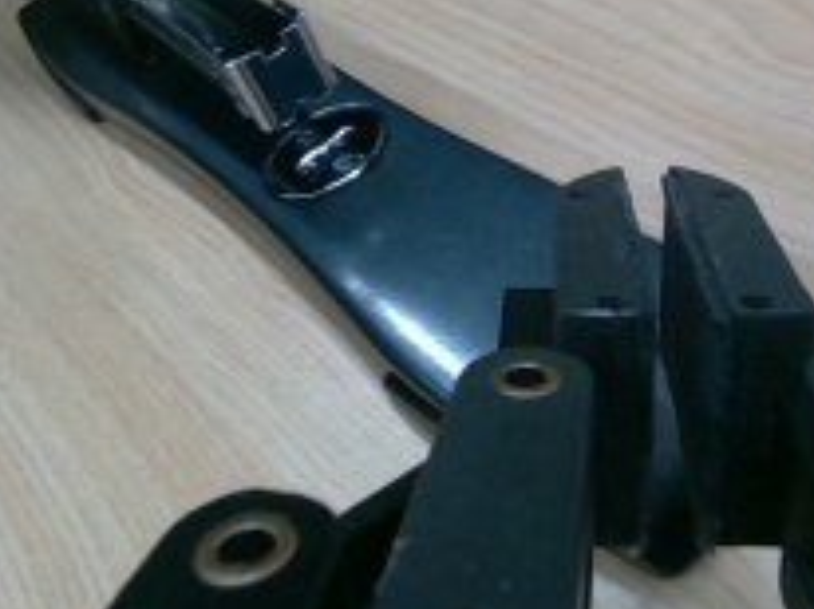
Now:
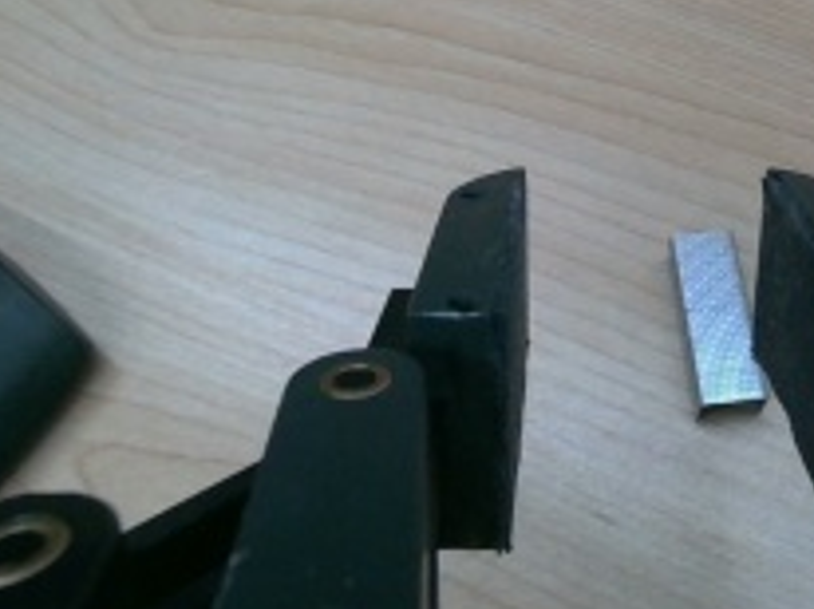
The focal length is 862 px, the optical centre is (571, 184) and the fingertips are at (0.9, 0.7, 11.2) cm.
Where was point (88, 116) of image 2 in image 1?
[722, 137]
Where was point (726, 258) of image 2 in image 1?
out of view
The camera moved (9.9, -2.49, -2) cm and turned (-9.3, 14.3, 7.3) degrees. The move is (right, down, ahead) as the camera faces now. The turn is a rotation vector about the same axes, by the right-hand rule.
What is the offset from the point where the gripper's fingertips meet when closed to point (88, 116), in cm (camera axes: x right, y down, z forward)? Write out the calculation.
Match in image 1: (722, 137)
Lens distortion: small
Corrected for the turn = (722, 137) rotated by (9.3, -14.3, -7.3) degrees = (490, -10)
Shift in x = 490 − 88 = 402 px
Pixels from centre = 490 − 571 = -81 px
Depth = (focal length × move right − pixels from centre × move ahead) ÷ shift = (862 × 9.9 − (-81) × (-2)) ÷ 402 = (8533.8 − 162) ÷ 402 = 8371.8 ÷ 402 = 20.8 cm
Right of the camera = (x − centre x) × depth ÷ focal length = (88 − 571) × 20.8 ÷ 862 = -11.7 cm
Down from the camera = (y − centre y) × depth ÷ focal length = (116 − 184) × 20.8 ÷ 862 = -1.6 cm
From the fingertips = (right, down, depth) − fingertips = (-11.7, -1.6, 20.8) − (0.9, 0.7, 11.2) = (-12.6, -2.3, 9.6) cm
If I closed now, would that point be between the fingertips? no
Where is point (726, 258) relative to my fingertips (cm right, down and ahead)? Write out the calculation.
Match in image 1: out of view, so can't triangulate
Estimated depth ≈ 16.8 cm
Right of the camera = (x − centre x) × depth ÷ focal length = (726 − 571) × 16.8 ÷ 862 = 3.0 cm
Down from the camera = (y − centre y) × depth ÷ focal length = (258 − 184) × 16.8 ÷ 862 = 1.4 cm
From the fingertips = (right, down, depth) − fingertips = (3.0, 1.4, 16.8) − (0.9, 0.7, 11.2) = (2.1, 0.7, 5.6) cm
If I closed now, would that point be between the fingertips? no
